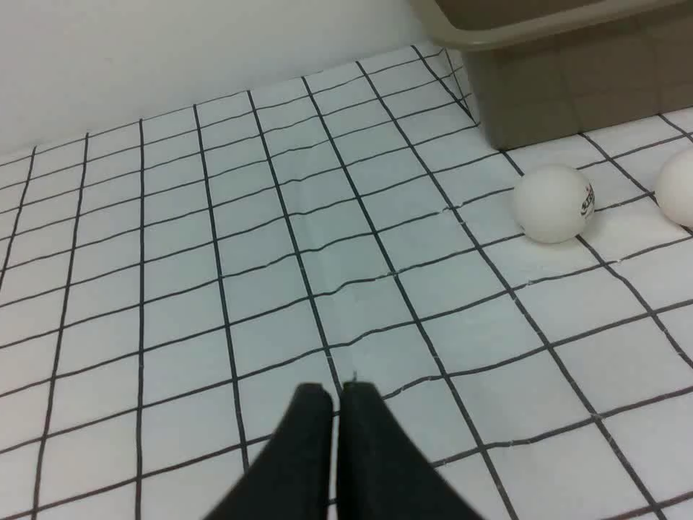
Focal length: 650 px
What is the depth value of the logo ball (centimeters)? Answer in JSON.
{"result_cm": 32.8}
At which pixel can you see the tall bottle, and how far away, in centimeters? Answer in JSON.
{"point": null, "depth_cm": null}
